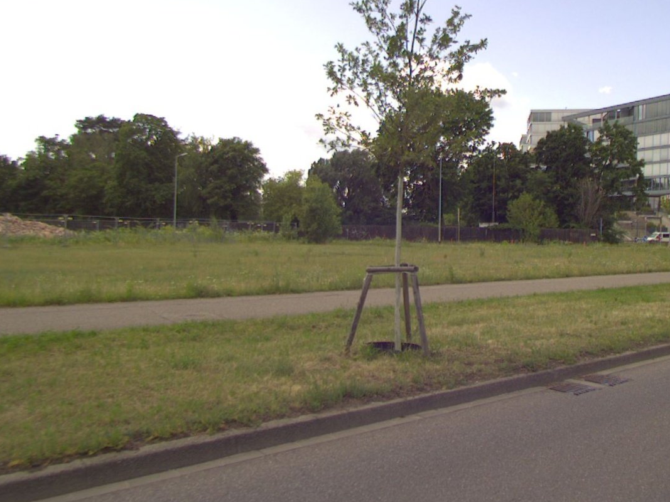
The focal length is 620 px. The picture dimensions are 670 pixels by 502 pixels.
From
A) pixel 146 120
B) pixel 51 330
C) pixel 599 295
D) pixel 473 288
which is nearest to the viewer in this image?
pixel 51 330

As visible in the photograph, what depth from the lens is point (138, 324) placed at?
31.0ft

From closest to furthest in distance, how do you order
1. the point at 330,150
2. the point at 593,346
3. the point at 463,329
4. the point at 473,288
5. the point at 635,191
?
1. the point at 330,150
2. the point at 593,346
3. the point at 463,329
4. the point at 473,288
5. the point at 635,191

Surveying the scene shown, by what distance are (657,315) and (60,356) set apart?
31.7ft

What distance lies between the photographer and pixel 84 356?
752cm

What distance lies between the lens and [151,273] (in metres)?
18.9

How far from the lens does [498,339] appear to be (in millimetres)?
8287

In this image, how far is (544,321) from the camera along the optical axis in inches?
404

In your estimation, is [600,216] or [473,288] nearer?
[473,288]

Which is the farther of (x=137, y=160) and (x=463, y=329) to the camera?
(x=137, y=160)

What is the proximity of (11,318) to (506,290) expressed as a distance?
1066cm

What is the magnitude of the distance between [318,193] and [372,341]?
4395 cm

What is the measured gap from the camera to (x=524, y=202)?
7623 centimetres

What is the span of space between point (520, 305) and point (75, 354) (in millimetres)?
8579

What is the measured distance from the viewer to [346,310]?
35.2 feet

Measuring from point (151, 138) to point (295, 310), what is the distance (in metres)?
73.8

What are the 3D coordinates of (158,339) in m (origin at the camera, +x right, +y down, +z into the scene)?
(-2.29, 1.12, 8.44)

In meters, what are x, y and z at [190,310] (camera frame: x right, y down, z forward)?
(-2.47, 1.00, 11.06)

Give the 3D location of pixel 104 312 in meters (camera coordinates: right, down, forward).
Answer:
(-3.76, 0.97, 10.68)

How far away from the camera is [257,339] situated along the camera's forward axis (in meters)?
8.79

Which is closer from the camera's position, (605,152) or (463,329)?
(463,329)

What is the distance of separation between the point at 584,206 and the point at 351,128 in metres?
74.0

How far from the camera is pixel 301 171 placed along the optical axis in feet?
258
